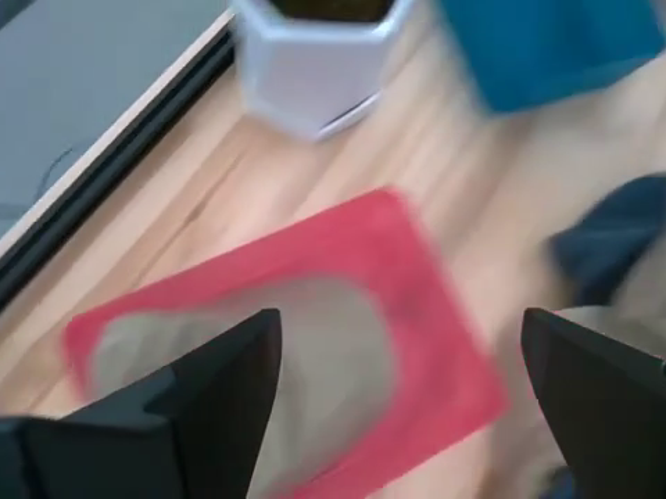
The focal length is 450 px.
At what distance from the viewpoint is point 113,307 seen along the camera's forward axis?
305mm

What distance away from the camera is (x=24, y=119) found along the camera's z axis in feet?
4.278

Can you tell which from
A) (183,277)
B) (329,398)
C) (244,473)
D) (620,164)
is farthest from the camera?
(620,164)

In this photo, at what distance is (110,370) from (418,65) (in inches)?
15.05

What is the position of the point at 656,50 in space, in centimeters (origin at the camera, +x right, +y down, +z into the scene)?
(31.2, -19.2, 40.9)

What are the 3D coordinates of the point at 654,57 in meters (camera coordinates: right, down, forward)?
(0.309, -0.185, 0.409)

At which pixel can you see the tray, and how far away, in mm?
(375,264), 390 mm

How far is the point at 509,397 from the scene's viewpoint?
356 millimetres

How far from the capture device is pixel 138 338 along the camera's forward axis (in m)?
0.250

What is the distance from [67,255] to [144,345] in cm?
17.2

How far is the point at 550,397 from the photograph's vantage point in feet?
0.298

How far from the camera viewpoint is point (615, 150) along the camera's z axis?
446 millimetres

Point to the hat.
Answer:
(286, 363)

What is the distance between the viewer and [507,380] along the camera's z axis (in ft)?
1.200

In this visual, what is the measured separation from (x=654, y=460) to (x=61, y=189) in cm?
41.2

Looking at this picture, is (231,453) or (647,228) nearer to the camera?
(231,453)

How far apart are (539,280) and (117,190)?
1.248ft

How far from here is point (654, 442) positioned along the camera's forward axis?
6.2 centimetres

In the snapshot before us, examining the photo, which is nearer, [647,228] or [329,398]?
[329,398]
